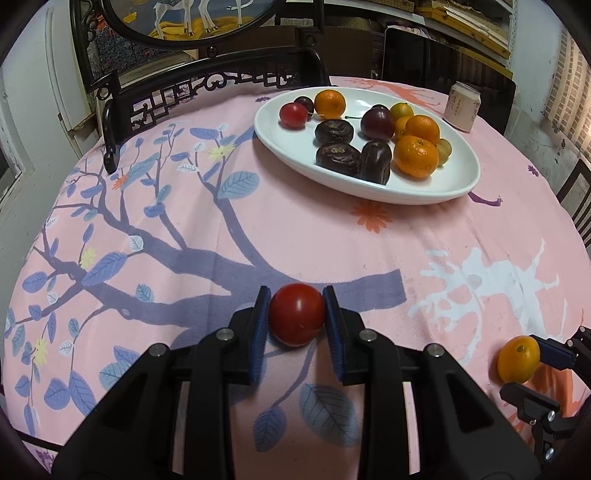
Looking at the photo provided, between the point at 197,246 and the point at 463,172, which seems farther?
the point at 463,172

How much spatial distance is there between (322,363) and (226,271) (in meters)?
0.079

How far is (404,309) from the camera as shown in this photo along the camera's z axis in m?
0.125

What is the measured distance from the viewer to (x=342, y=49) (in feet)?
2.548

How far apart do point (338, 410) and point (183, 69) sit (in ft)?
1.380

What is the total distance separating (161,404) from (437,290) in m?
0.164

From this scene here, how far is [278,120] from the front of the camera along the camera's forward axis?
241 millimetres

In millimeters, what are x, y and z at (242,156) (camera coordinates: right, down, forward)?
(-52, -76, 209)

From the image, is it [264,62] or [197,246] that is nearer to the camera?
[197,246]

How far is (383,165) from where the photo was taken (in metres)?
0.154

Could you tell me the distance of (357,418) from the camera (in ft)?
0.286

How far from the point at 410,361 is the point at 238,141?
0.253 m

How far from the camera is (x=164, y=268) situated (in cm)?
14.0

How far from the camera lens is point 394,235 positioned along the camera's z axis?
0.527ft

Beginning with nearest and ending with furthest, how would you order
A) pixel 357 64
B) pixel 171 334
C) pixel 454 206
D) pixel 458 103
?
pixel 171 334 → pixel 454 206 → pixel 458 103 → pixel 357 64

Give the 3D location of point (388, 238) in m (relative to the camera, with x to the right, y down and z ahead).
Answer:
(0.069, 0.003, 0.159)

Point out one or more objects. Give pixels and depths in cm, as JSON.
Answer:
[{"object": "dark carved wooden stand", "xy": [207, 87], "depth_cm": 29.2}, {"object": "red round fruit", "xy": [296, 319], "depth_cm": 10.0}, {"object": "white oval plate", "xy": [451, 181], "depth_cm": 19.1}, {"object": "pale can", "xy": [462, 107], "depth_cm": 27.9}]

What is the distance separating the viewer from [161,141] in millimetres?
250
